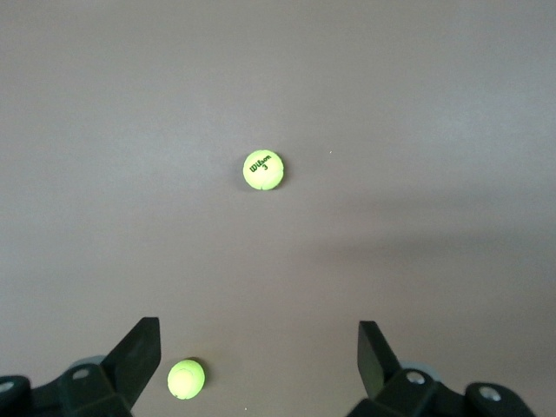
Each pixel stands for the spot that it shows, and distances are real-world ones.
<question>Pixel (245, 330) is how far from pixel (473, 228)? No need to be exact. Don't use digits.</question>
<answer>Forty-seven centimetres</answer>
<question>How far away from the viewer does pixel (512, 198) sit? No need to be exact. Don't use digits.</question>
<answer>Sixty centimetres</answer>
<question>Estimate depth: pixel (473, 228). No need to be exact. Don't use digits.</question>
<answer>Sixty-one centimetres</answer>
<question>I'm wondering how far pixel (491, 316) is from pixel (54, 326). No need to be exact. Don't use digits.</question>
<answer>Eighty-five centimetres</answer>
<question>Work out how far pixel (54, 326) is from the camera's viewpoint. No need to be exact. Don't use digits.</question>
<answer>Sixty-seven centimetres</answer>
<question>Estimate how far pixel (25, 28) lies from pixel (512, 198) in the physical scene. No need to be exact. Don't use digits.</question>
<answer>Ninety-three centimetres</answer>
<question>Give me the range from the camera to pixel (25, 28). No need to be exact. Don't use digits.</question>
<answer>Sixty centimetres</answer>
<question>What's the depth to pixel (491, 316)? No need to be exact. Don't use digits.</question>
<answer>Sixty-three centimetres</answer>
